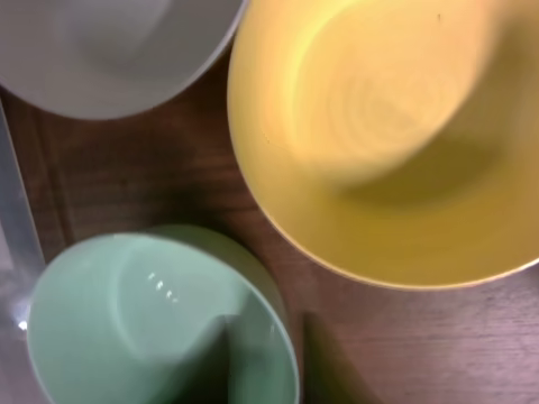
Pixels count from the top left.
1. Assuming x increases rightward, does the green bowl located at (137,292) have a smaller x-coordinate than the image's centre pixel?
yes
2. A puck slides from the yellow bowl located at (423,110) horizontally toward the left border of the image. Will it go over the image's central vertical line?
yes
